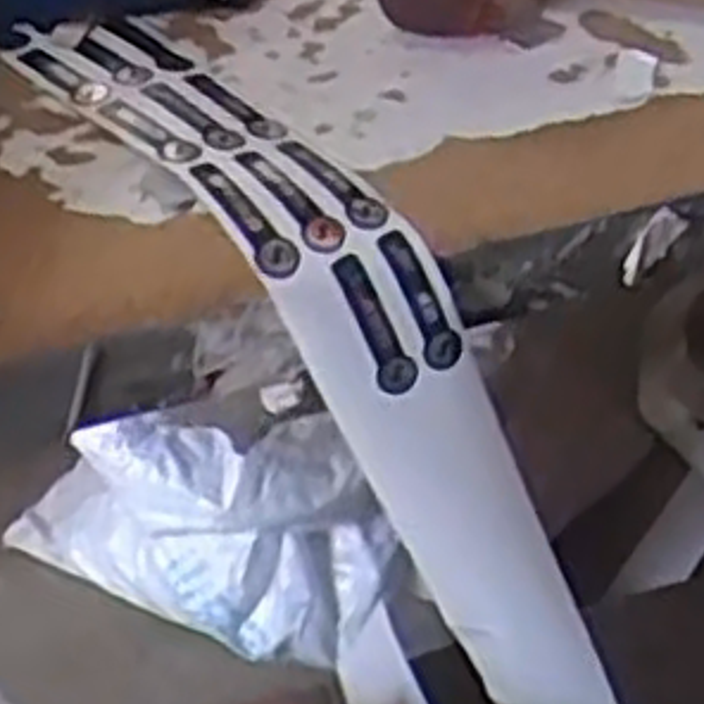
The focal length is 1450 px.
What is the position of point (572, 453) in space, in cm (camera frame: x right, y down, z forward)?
(21.8, 10.0, 142.3)

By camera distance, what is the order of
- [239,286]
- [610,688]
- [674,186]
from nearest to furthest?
[239,286], [674,186], [610,688]

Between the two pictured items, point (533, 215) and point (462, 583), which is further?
point (462, 583)

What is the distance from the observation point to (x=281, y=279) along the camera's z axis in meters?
0.501

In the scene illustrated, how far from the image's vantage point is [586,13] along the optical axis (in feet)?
2.010

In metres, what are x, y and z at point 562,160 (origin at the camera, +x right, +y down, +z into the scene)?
(0.080, -0.073, 0.549)

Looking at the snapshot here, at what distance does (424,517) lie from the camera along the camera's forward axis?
0.564m

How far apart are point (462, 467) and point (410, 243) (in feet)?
0.302

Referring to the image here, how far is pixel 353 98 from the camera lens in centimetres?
57.1

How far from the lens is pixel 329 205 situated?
519 mm

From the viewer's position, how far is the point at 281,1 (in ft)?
2.060

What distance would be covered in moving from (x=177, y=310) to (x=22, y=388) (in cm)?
5.6

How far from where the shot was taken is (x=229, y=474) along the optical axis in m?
1.035

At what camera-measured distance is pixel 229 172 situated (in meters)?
0.519

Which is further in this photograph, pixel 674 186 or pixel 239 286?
pixel 674 186

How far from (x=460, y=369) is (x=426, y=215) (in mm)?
58

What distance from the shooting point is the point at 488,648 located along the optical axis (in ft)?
1.965

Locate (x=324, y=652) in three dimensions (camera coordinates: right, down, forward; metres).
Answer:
(-0.021, 0.233, 1.122)

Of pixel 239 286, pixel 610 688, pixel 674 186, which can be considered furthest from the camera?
pixel 610 688

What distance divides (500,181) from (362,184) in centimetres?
5.3

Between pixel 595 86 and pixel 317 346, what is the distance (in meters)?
0.162

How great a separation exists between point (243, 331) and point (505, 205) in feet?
0.355
